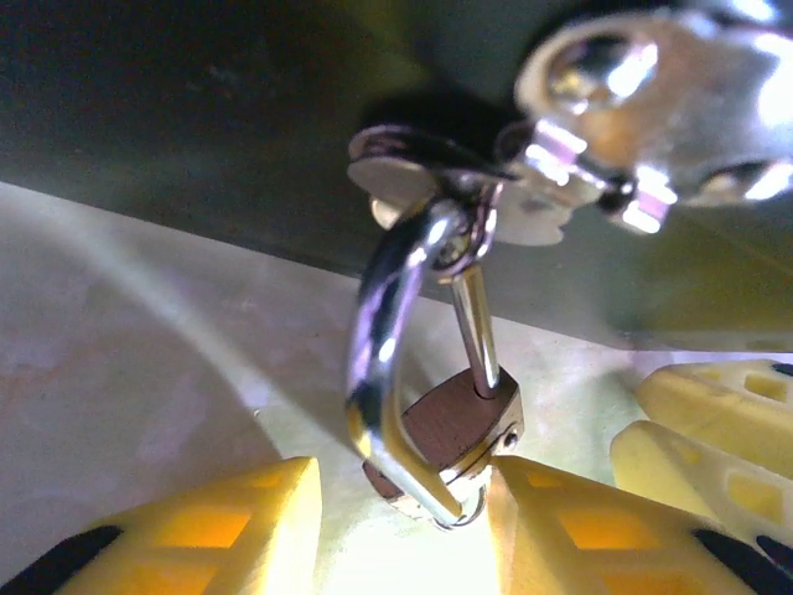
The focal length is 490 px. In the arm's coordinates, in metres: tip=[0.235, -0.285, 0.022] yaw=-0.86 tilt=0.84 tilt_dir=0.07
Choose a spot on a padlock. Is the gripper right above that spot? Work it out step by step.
Padlock: pixel (449, 428)
Spot straight below the gripper: (402, 449)
Error right in the picture ≈ 0.005 m
Error up in the picture ≈ 0.005 m
Picture right, in the arm's axes = (cos(yaw), sin(yaw)) = (cos(-0.86), sin(-0.86)) = (0.652, -0.758)
Picture up, in the arm's axes = (-sin(yaw), cos(yaw)) = (0.758, 0.652)
Move = error right × picture right + error up × picture up = 0.005 × (0.652, -0.758) + 0.005 × (0.758, 0.652) = (0.007, -0.001) m
New position = tip + move = (0.235, -0.285) + (0.007, -0.001) = (0.242, -0.286) m
Distance to move = √(0.007² + (-0.001)²) = 0.007 m
Lined up (within 0.02 m)? 0.007 < 0.02, so yes
